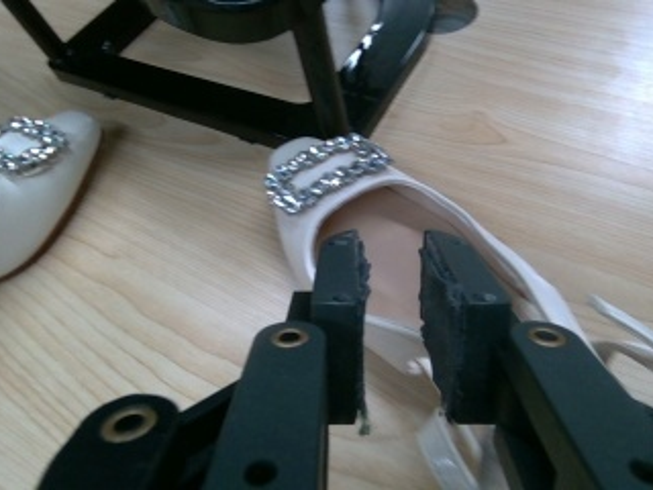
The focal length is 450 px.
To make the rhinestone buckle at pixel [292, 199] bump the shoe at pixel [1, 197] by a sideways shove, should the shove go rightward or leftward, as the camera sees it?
Leftward
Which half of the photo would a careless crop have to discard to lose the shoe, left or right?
Left
